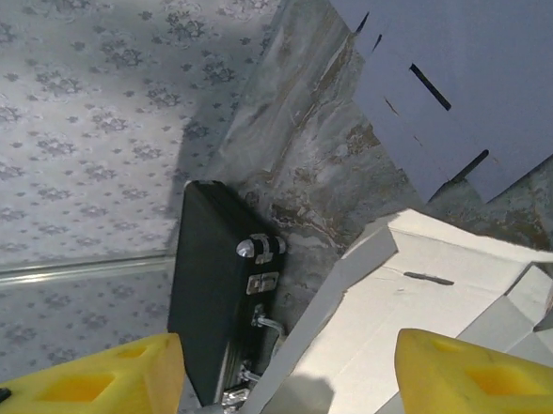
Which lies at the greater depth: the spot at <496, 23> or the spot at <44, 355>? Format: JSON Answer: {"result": "spot at <44, 355>"}
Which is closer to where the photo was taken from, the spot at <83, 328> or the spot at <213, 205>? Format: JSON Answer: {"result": "spot at <213, 205>"}
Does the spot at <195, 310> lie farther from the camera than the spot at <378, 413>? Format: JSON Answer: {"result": true}
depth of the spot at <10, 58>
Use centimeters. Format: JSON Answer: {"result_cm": 41.7}
